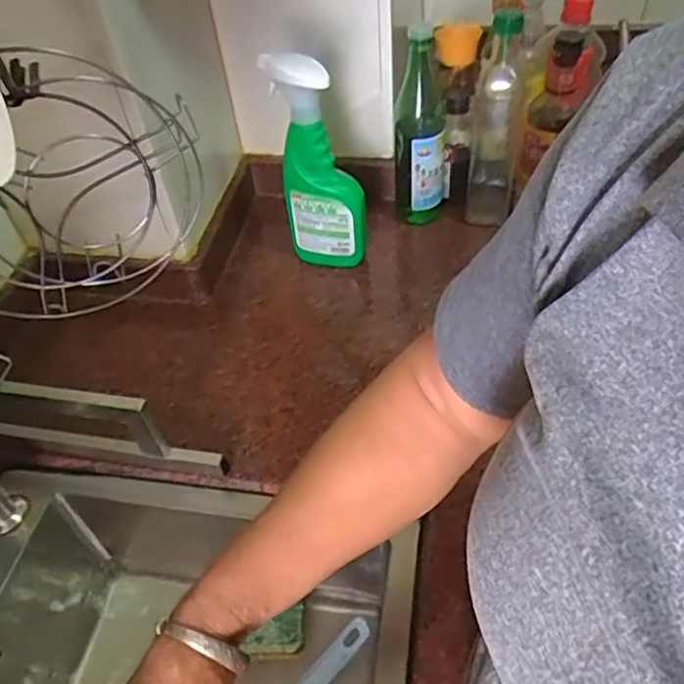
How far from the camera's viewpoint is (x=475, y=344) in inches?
13.50

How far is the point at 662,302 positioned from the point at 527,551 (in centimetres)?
10.1

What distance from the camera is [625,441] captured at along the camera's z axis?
0.207m

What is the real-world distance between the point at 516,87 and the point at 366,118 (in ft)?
0.648

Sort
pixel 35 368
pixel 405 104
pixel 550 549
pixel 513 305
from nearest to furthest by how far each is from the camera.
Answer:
pixel 550 549
pixel 513 305
pixel 35 368
pixel 405 104

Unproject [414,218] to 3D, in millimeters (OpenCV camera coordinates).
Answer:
(100, -172, 856)

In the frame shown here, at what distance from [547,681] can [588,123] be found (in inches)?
7.90

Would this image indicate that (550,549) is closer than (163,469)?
Yes

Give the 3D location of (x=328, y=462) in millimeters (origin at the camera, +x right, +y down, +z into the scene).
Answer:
(-8, 76, 390)

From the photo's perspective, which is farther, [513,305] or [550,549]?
[513,305]

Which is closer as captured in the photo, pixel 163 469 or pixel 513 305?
pixel 513 305

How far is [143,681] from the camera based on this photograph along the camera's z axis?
1.065ft

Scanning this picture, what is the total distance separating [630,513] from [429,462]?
8.35 inches

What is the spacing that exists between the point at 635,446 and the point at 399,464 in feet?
0.666

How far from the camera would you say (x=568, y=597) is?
0.211 meters

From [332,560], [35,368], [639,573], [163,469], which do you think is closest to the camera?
[639,573]

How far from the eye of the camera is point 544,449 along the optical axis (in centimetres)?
21.9

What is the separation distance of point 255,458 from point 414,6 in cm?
79.7

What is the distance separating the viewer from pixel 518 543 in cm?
23.3

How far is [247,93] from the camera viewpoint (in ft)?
2.790

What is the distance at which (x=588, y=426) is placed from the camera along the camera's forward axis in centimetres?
21.4

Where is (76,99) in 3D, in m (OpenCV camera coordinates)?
(-0.151, -0.138, 0.352)

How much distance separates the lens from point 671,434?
0.649ft
